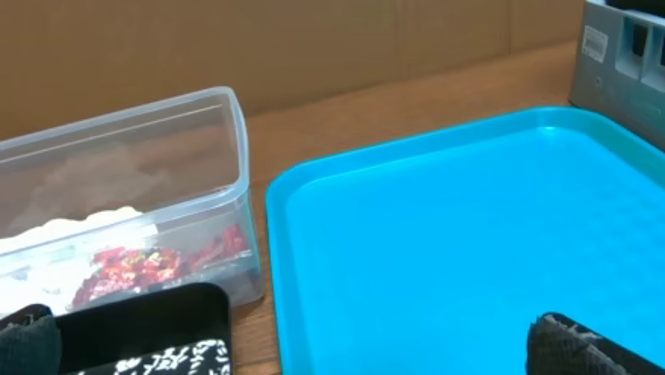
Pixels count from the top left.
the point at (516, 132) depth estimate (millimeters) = 469
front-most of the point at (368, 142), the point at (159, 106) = point at (159, 106)
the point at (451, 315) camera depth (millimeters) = 306
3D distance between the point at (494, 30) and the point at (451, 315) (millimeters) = 427
